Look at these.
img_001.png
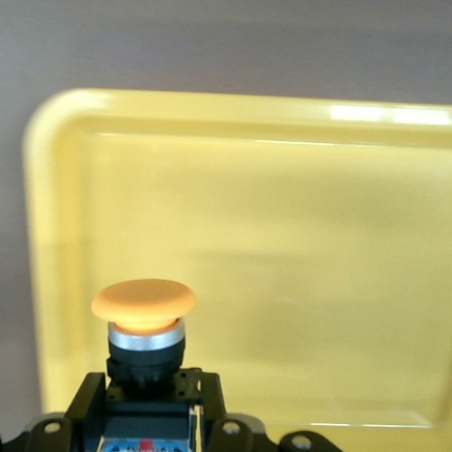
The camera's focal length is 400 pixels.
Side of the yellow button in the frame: left.
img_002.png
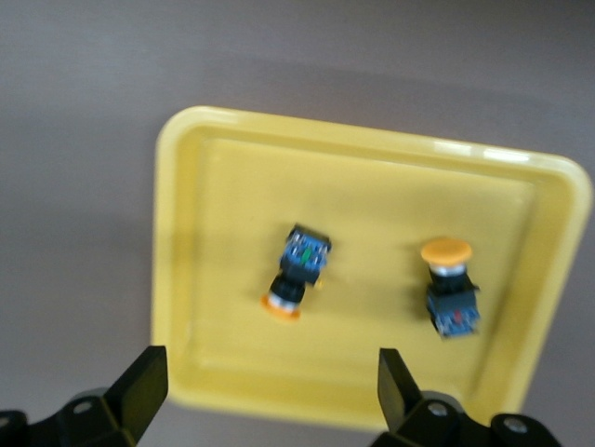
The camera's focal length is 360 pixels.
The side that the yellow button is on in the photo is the right.
